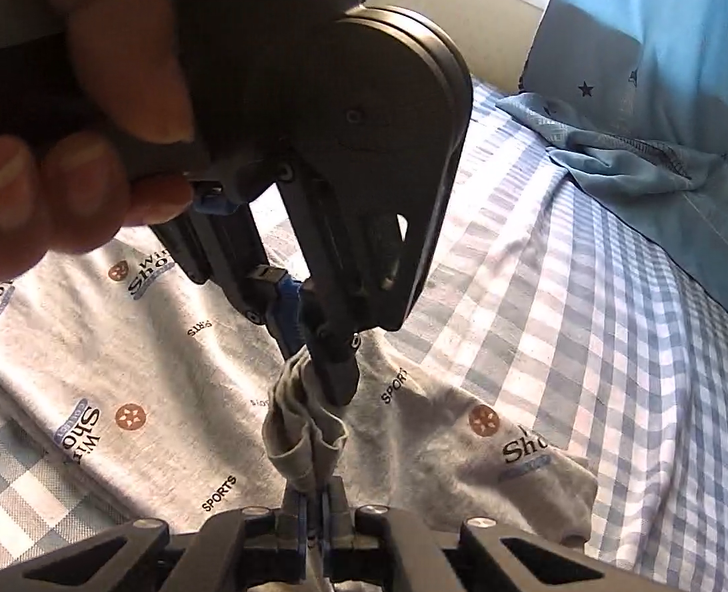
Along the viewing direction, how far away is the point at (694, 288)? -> 0.626 m.
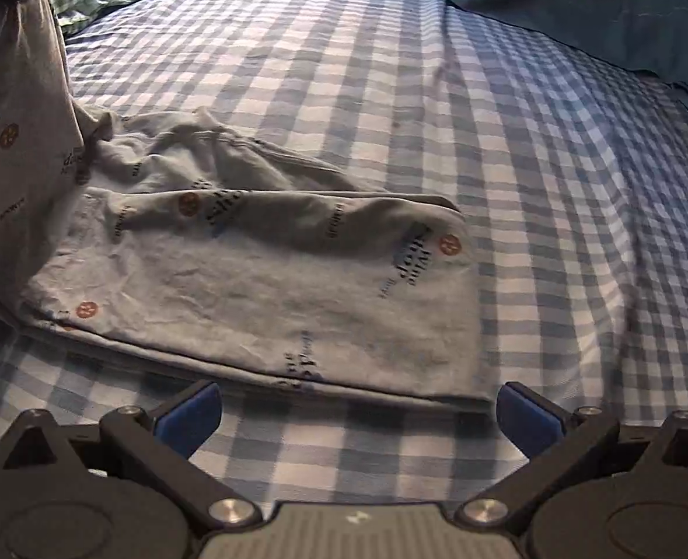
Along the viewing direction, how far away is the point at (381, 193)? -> 0.310 m.
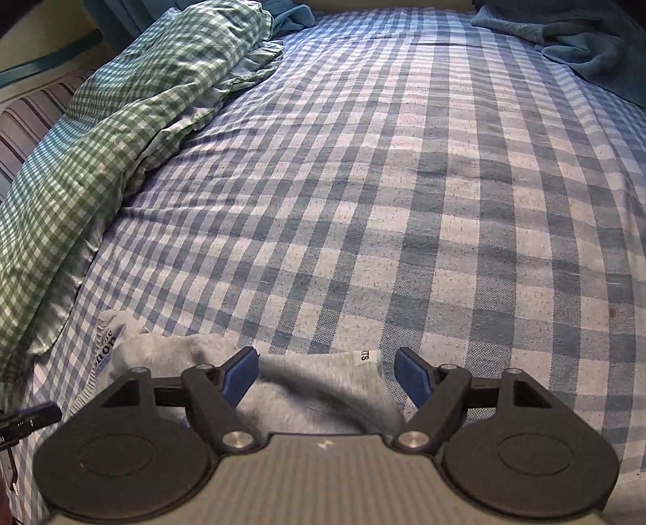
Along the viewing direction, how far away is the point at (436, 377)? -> 0.094 m.
